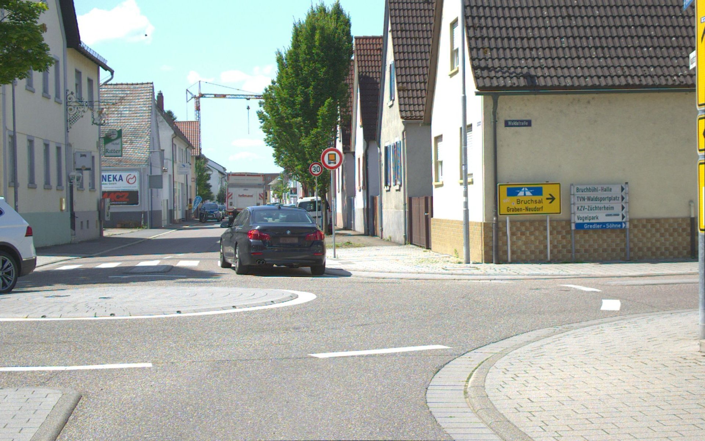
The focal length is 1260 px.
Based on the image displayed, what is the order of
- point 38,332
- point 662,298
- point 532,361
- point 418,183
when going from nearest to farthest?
1. point 532,361
2. point 38,332
3. point 662,298
4. point 418,183

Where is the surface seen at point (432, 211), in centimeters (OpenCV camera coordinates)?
(255, -14, 3888)

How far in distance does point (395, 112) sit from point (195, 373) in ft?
122

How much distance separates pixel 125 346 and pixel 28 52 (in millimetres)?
16927

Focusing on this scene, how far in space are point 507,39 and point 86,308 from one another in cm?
1491

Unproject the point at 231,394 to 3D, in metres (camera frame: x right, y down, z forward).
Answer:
(-0.91, 1.37, 9.72)

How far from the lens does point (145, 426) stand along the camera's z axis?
8.37 metres

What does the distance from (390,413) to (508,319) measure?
254 inches

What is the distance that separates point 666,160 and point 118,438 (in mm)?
21781

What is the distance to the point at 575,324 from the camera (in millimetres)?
14708

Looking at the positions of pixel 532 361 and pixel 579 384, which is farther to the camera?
pixel 532 361

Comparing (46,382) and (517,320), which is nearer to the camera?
(46,382)

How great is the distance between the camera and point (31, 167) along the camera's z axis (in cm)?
4232

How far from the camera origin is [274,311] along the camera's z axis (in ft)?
52.9

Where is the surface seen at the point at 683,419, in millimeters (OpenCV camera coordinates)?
(2216, 1342, 8376)

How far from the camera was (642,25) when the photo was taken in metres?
28.8

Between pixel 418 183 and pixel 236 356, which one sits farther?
pixel 418 183

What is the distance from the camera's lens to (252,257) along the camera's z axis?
2608cm

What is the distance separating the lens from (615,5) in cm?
2925

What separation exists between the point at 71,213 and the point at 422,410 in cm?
4107

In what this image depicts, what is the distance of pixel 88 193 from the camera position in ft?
173

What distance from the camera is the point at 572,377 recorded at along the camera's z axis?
1032 cm

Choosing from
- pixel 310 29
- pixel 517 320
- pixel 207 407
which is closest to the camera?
pixel 207 407
